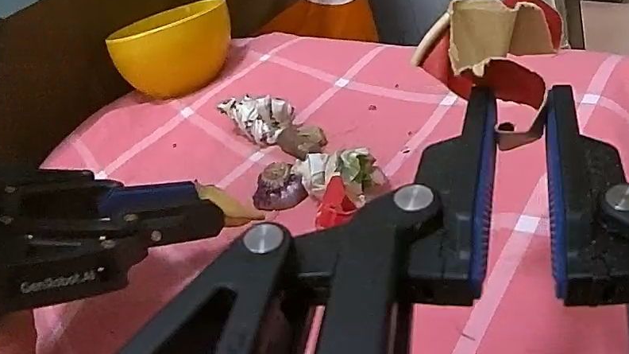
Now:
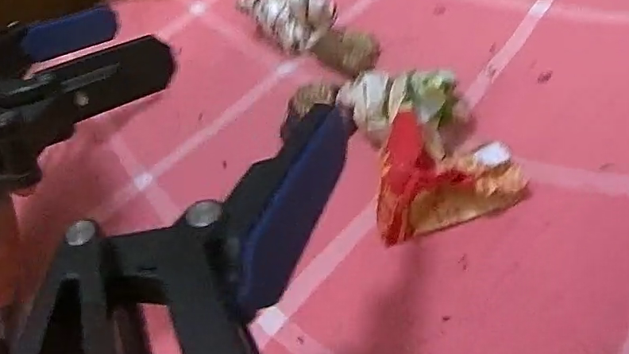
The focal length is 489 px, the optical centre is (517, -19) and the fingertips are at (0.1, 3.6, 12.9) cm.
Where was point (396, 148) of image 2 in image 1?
[326, 201]
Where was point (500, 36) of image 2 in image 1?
[417, 123]
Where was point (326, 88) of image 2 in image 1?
[283, 166]
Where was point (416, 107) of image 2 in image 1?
[343, 174]
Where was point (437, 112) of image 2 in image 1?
[357, 176]
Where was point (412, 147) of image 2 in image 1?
[337, 199]
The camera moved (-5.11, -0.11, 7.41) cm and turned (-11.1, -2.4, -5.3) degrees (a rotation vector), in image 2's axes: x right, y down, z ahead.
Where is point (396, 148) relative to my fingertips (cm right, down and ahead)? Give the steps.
Match in image 1: (326, 201)
Lens distortion: too large to triangulate
Depth ≈ 16.0 cm
Right of the camera ≈ -4.2 cm
Down from the camera ≈ 5.8 cm
From the fingertips = (right, down, depth) − fingertips = (-4.2, 5.8, 16.0) − (0.1, 3.6, 12.9) = (-4.3, 2.2, 3.1) cm
Would closing now pinch that exact spot? no
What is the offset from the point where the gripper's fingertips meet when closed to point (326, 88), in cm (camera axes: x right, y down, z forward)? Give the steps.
Match in image 1: (283, 166)
Lens distortion: too large to triangulate
Depth ≈ 20.3 cm
Right of the camera ≈ -8.5 cm
Down from the camera ≈ 4.8 cm
From the fingertips = (right, down, depth) − fingertips = (-8.5, 4.8, 20.3) − (0.1, 3.6, 12.9) = (-8.6, 1.2, 7.4) cm
Would closing now pinch that exact spot? no
